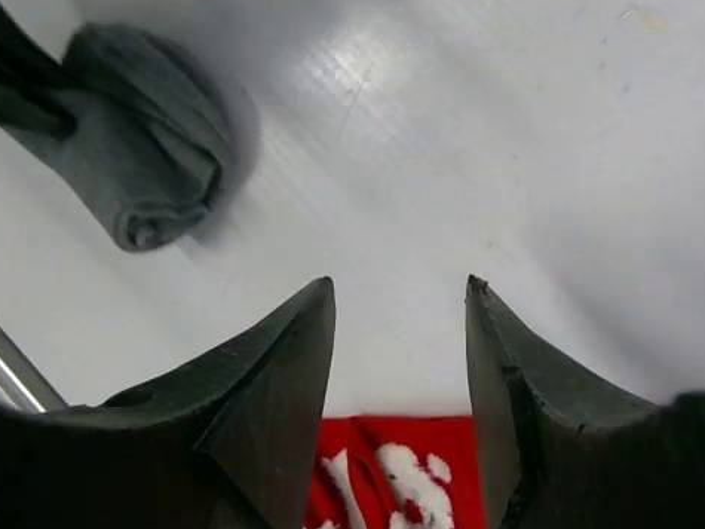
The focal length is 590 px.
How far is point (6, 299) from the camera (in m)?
0.315
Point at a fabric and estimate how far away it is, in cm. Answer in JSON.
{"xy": [395, 507], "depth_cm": 24.4}
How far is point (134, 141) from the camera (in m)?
0.227
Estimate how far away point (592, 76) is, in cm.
19.0
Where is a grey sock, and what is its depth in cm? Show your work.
Location: (144, 158)
Endpoints: (64, 58), (208, 208)
Size in the image = √((208 - 64)² + (208 - 58)²) = 208 px
Real size ≈ 8.3 cm
Depth = focal length · real size / size in the image = 590 · 8.3 / 208 = 23.5 cm
